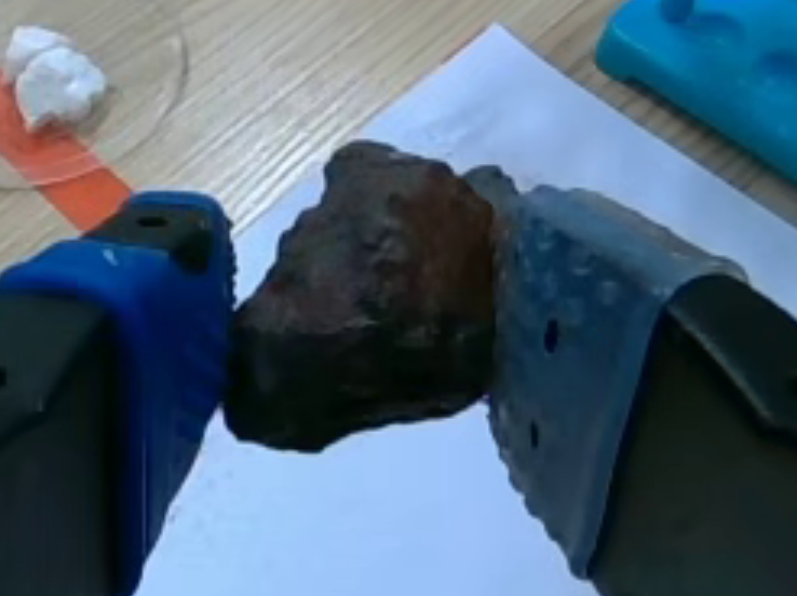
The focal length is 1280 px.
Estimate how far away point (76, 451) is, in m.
0.110
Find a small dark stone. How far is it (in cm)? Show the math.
Location: (367, 328)
Endpoints: (353, 433), (382, 146)
Size in pixels = √((382 − 353)² + (433 − 146)²) = 288 px
Physical size ≈ 3.4 cm
Distance from the camera = focal length × physical size ÷ size in pixels = 1280 × 3.4 ÷ 288 = 15.1 cm
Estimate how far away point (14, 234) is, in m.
0.374
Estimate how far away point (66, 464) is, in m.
0.107
